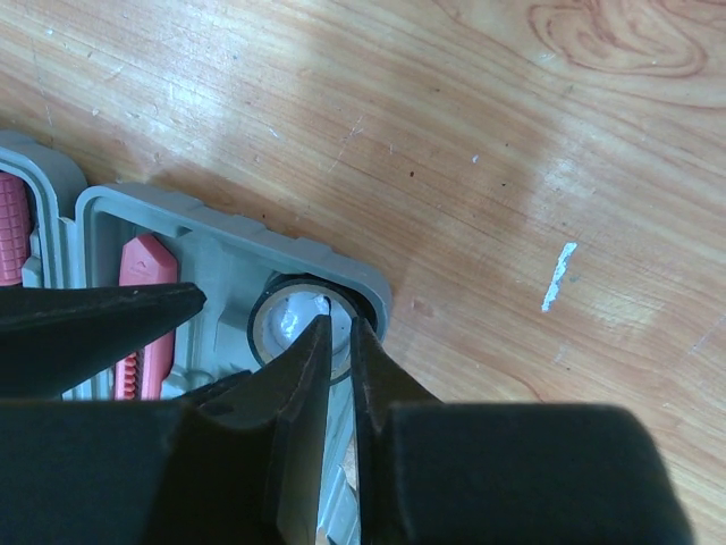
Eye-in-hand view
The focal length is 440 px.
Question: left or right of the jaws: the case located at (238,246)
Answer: From what I can see, left.

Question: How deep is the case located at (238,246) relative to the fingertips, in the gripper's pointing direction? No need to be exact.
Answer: 2 cm or so.

